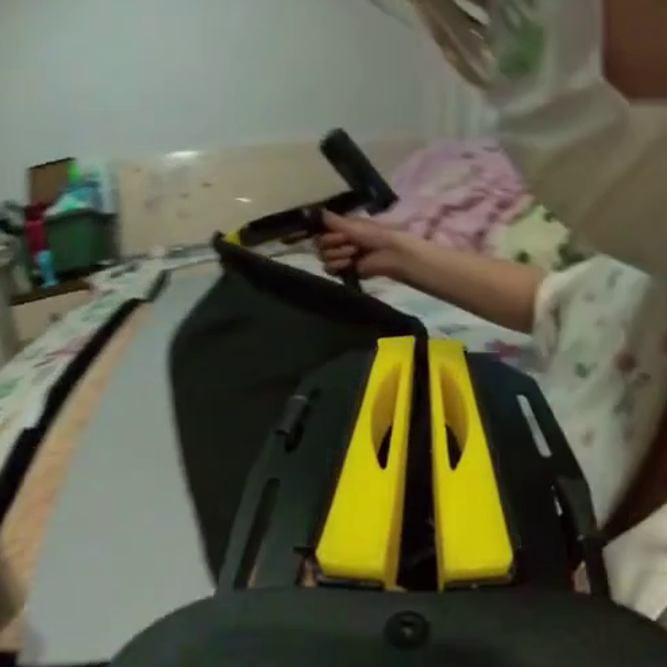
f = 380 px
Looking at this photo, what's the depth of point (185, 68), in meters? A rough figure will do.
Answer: 2.0
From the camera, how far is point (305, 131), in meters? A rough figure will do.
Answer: 2.3
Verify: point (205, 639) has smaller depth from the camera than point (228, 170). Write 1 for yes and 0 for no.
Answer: 1
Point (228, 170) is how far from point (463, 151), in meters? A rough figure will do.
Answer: 1.5
